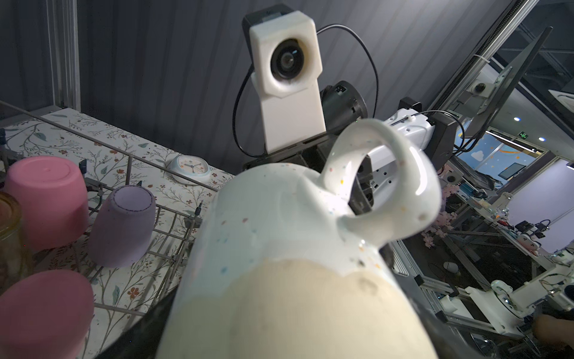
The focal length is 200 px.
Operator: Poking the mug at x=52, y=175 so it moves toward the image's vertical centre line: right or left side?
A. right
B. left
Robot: B.
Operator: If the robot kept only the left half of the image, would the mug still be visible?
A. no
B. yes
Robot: B.
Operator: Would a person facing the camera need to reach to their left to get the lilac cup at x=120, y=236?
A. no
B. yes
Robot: A.
